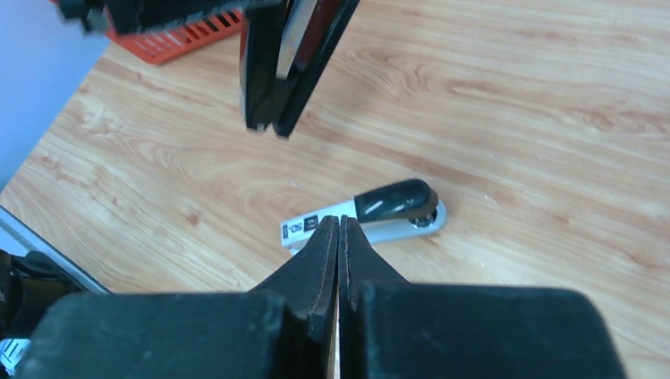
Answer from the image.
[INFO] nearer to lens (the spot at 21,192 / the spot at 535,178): spot at 535,178
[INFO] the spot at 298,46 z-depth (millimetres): 243
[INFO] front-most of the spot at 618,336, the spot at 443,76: spot at 618,336
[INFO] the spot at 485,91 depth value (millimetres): 381
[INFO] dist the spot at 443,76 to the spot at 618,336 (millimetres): 276
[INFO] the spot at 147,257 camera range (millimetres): 441
